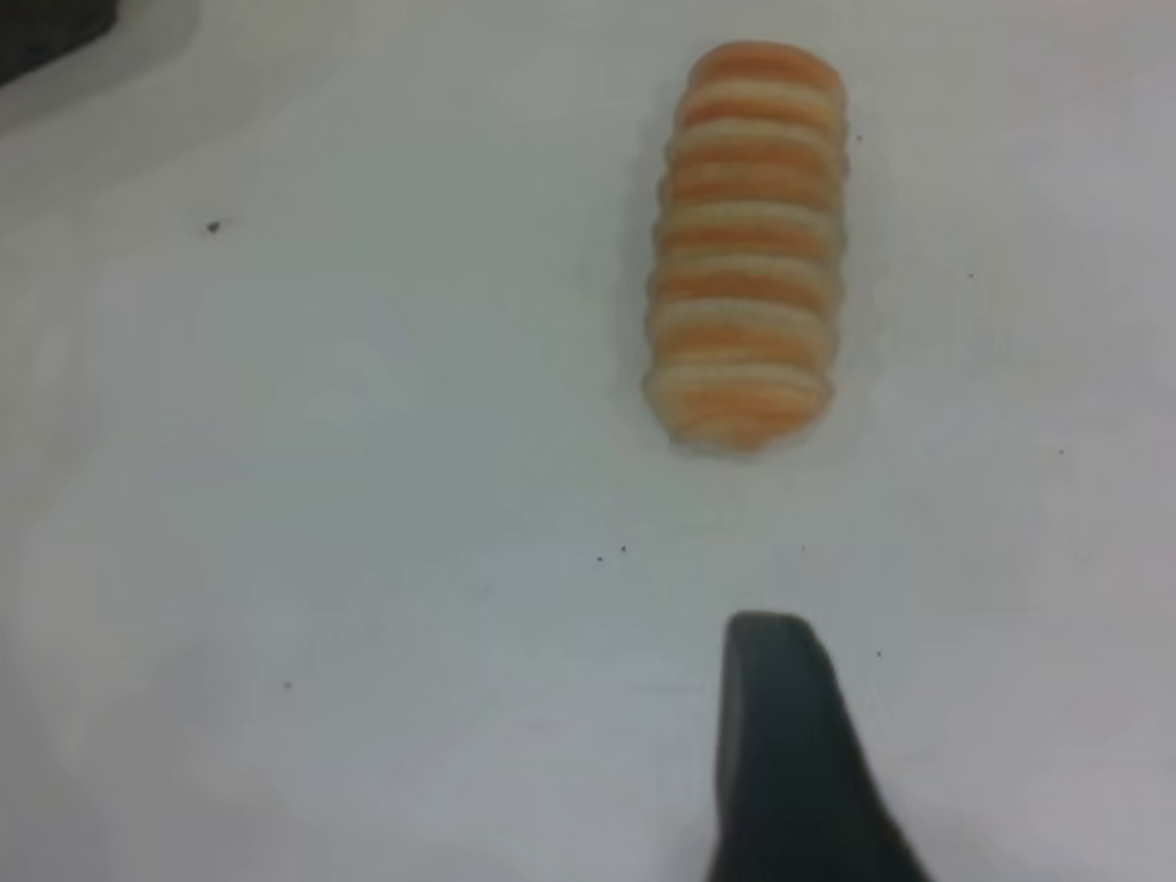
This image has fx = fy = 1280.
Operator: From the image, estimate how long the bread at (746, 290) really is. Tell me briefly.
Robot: Approximately 142 mm.
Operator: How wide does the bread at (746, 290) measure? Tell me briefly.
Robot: Approximately 61 mm.
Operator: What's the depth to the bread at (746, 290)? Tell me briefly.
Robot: It's about 416 mm away.
